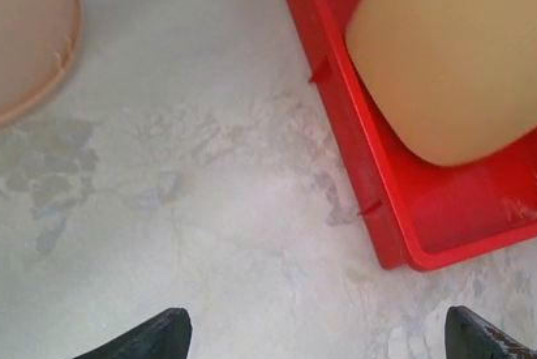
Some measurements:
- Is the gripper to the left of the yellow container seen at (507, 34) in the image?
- yep
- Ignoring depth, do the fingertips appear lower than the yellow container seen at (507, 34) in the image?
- Yep.
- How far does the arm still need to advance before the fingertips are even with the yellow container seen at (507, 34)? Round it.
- 28 cm forward.
